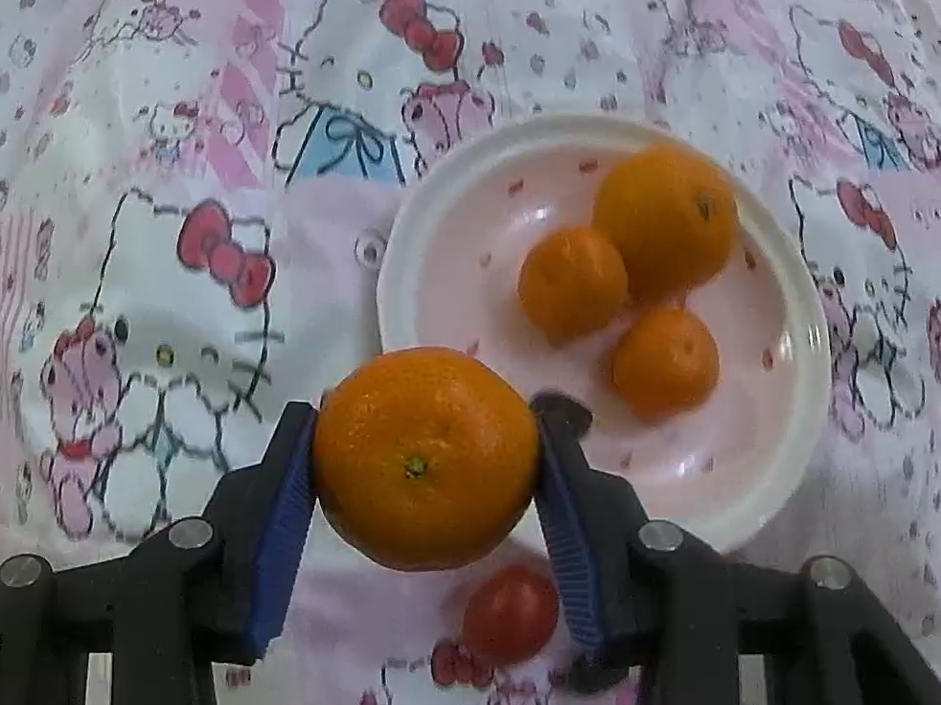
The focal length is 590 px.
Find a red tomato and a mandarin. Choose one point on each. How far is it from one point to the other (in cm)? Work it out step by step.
Red tomato: pixel (513, 612), depth ~ 17.2 cm
Mandarin: pixel (422, 439), depth ~ 9.8 cm
Difference in the image plane ~ 9.0 cm
Depth difference = 17.2 - 9.8 = 7.4 cm
Straight-line distance = sqrt(difference in the image plane**2 + depth difference**2) = sqrt(9.0**2 + 7.4**2) = 11.7 cm
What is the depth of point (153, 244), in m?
0.21
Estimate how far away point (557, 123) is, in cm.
25.8
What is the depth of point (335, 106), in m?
0.26
